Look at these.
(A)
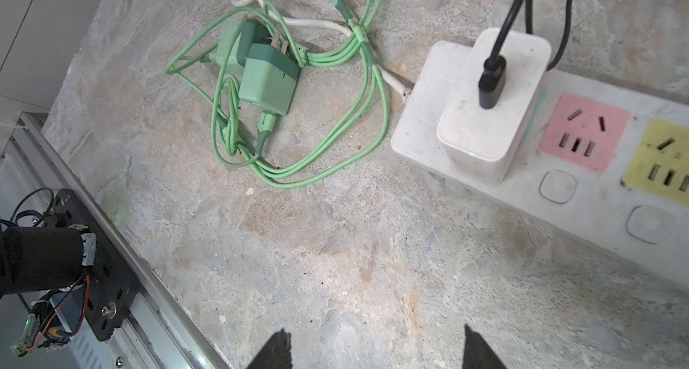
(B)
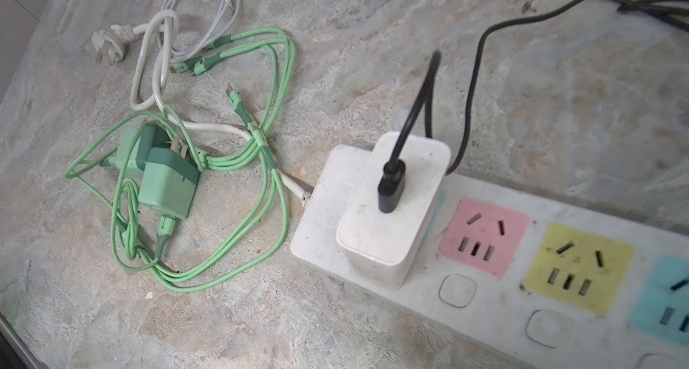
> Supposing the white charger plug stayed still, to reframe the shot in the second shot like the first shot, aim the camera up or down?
down
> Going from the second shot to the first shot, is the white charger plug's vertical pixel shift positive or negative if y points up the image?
positive
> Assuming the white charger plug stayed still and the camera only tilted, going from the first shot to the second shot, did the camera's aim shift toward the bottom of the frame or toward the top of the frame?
toward the top of the frame
